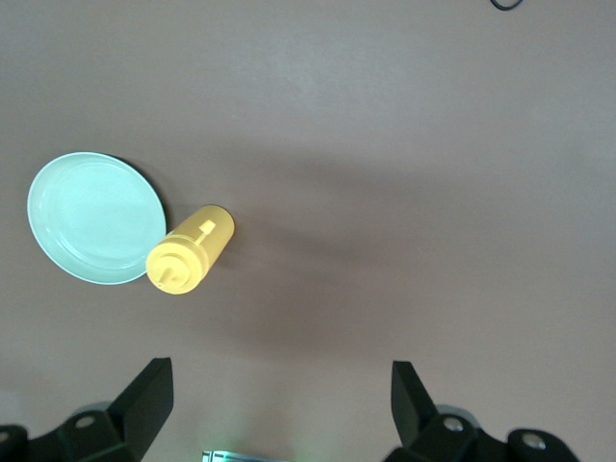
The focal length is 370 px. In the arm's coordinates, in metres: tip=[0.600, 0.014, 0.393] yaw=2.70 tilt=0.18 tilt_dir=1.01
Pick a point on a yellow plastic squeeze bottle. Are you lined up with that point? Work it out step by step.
Yellow plastic squeeze bottle: at (178, 264)
Going straight down, the gripper lands at: (305, 196)
Offset right in the image ≈ -0.131 m
Offset up in the image ≈ -0.039 m
Image right, in the arm's axes = (cos(yaw), sin(yaw)) = (cos(2.70), sin(2.70)) = (-0.904, 0.427)
Image up, in the arm's axes = (-sin(yaw), cos(yaw)) = (-0.427, -0.904)
Move = offset right × image right + offset up × image up = -0.131 × (-0.904, 0.427) + (-0.039) × (-0.427, -0.904) = (0.135, -0.021) m
Goal = tip + move = (0.600, 0.014) + (0.135, -0.021) = (0.735, -0.007) m
Distance to move = √(0.135² + (-0.021)²) = 0.137 m
Lined up (within 0.02 m)? 0.137 ≥ 0.02, so no
